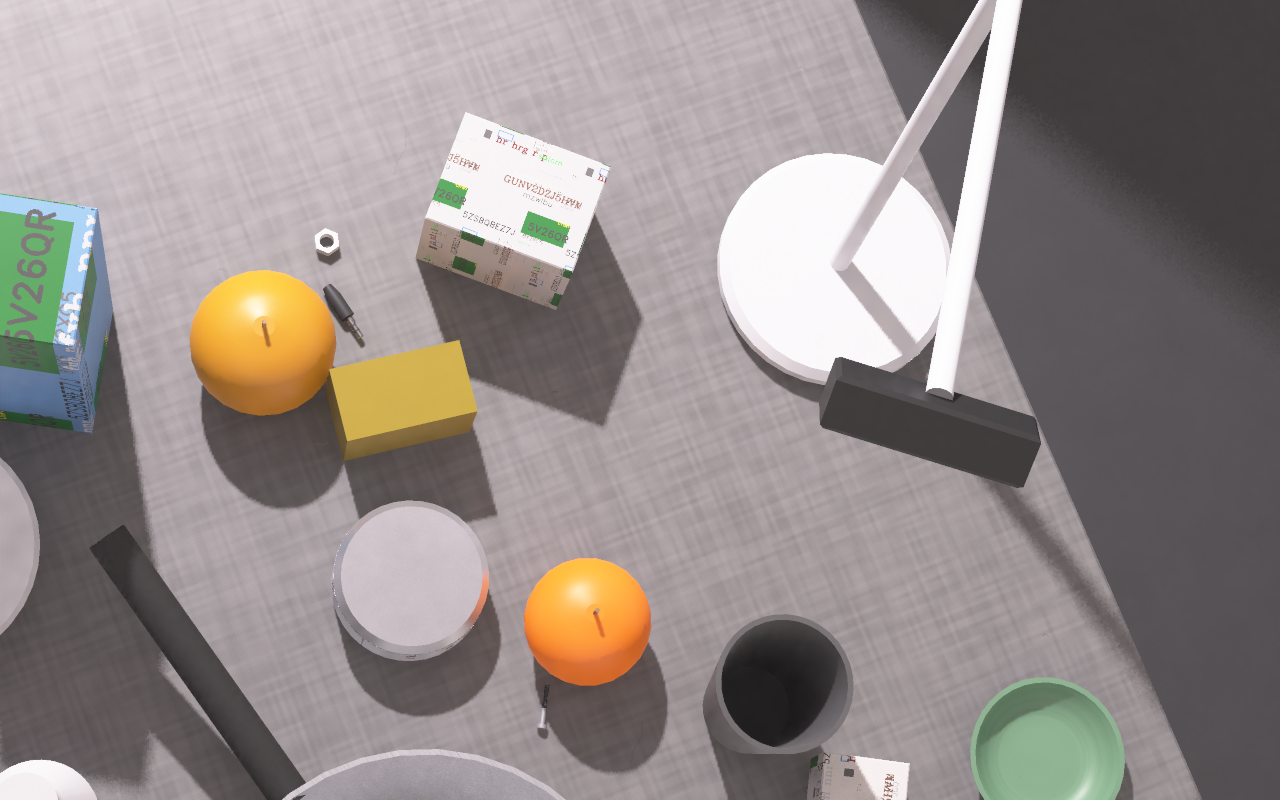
(1) Determine whether the cup located at (778, 687) is positioned at a distance of less than 2 metres from the camera. Return a boolean.
Solution: true
(2) What's the depth of the block located at (401, 400) in this frame? Roughly is fine.
Solution: 1.5 metres
(3) Which is more close to camera, the bolt located at (544, 708) or the surface at (991, 276)?
Solution: the bolt located at (544, 708)
(4) Who's closer to the camera, the surface at (630, 190) or the surface at (935, 176)?
Solution: the surface at (630, 190)
(5) Tell me how far into the scene the nut located at (326, 234) sits, measured from the camera. Roughly is fine.
Solution: 1.6 metres
(6) Find the distance between the surface at (374, 291) and the camera. Roughly is fine.
Solution: 1.6 metres
(7) Can you tell me whether the surface at (1042, 60) or the surface at (992, 725) is closer to the camera?
Solution: the surface at (992, 725)
(8) What is the direct line distance between the block located at (401, 400) and the bolt located at (544, 708)? Roughly is fine.
Solution: 0.2 metres
